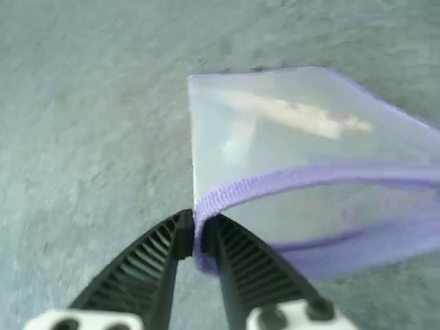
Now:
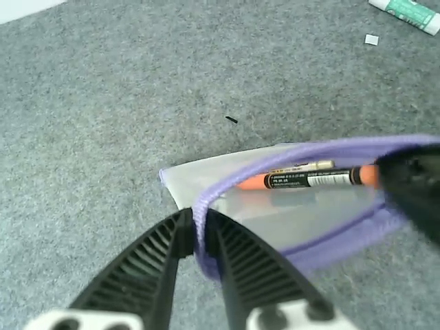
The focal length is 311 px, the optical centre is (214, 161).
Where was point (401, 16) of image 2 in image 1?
out of view
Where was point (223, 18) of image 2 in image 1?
out of view
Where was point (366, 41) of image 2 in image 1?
out of view
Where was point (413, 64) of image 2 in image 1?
out of view
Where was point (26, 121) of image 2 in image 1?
[35, 77]
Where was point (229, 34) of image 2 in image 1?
out of view
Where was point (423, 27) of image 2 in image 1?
out of view
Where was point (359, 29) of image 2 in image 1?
out of view
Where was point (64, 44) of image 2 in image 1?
out of view
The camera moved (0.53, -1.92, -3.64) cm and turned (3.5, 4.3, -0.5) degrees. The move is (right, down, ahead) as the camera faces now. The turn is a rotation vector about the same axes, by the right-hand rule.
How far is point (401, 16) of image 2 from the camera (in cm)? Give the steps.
Same point in image 1: out of view, so can't triangulate
Depth by eye ≈ 29.3 cm
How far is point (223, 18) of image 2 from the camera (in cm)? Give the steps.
Same point in image 1: out of view, so can't triangulate
Depth by eye ≈ 30.0 cm
